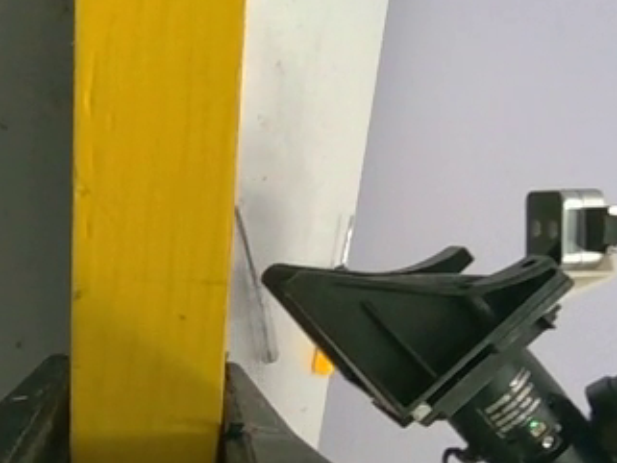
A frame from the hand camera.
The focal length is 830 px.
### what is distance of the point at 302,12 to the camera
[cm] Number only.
58.5

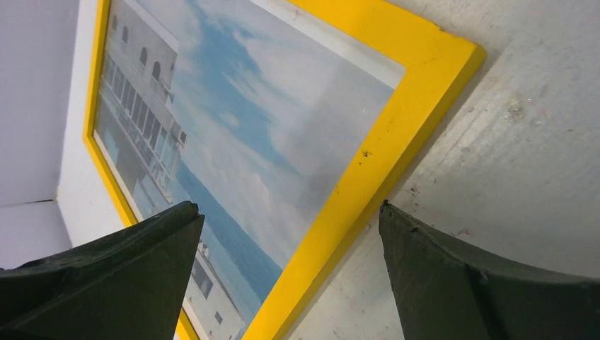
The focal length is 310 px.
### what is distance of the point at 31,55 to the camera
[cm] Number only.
53.4

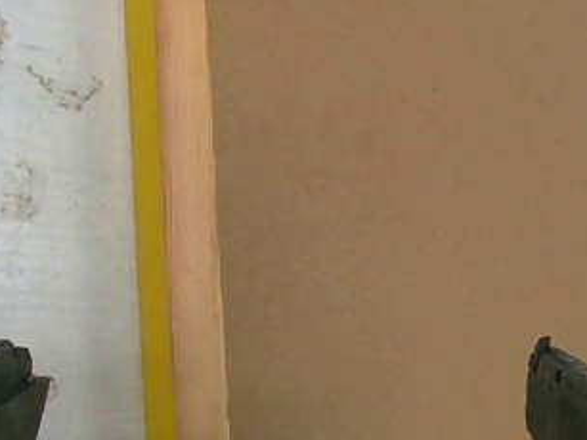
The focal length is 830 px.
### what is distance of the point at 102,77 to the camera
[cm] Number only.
22.3

